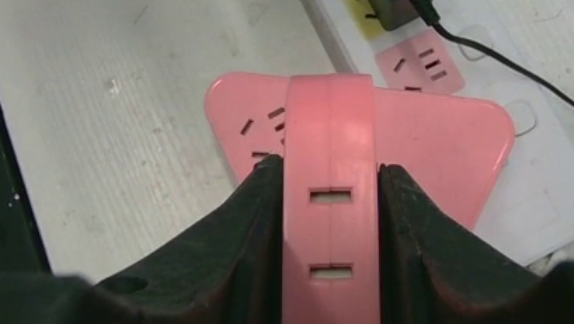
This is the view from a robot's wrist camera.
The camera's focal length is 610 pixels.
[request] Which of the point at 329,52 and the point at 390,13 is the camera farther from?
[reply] The point at 329,52.
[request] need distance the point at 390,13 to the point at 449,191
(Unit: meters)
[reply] 0.083m.
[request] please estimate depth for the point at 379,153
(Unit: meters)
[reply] 0.255m.
